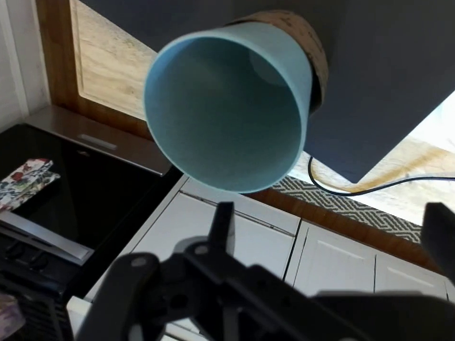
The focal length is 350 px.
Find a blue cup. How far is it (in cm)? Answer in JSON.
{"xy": [228, 84], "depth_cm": 24.8}
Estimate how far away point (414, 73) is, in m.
0.255
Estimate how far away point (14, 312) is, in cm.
112.5
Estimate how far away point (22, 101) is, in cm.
166.5
